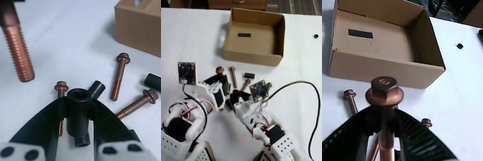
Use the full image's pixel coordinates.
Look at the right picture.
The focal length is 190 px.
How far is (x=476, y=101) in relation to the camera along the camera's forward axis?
16.20 inches

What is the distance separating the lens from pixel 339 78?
30.3cm

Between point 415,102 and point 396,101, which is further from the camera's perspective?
point 415,102

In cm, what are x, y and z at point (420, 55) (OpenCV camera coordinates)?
(3.9, -5.4, 41.0)

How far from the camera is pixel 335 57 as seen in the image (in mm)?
259

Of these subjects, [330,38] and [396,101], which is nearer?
[396,101]

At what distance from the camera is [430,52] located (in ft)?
1.260

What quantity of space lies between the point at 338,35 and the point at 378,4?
11.2cm

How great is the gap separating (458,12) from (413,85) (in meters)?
2.140

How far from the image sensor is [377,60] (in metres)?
0.276

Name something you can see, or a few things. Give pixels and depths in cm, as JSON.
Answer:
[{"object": "bolt", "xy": [384, 91], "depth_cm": 10.5}]

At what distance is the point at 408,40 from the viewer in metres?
0.435

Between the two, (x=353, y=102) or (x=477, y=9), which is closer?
(x=353, y=102)

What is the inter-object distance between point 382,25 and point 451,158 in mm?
385

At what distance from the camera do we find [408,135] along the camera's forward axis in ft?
0.326

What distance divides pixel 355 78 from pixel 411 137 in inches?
8.98

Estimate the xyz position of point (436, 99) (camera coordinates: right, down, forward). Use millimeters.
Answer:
(66, 36, 368)

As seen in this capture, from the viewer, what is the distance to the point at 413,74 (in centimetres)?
32.3
